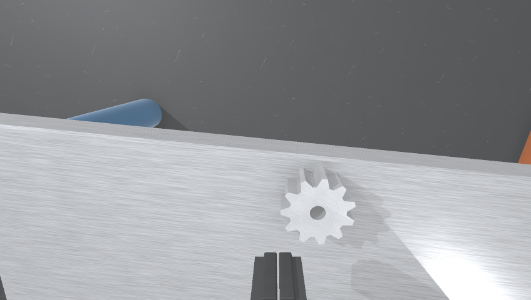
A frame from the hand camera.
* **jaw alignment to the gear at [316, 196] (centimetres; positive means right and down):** 2.0, -3.2
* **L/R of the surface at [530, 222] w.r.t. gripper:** right
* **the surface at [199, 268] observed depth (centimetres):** 19.1
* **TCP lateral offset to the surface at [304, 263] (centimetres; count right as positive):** 1.8
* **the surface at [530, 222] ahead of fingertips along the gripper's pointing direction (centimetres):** 3.6
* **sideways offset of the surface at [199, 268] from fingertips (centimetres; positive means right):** -5.4
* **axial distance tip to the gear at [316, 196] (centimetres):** 2.0
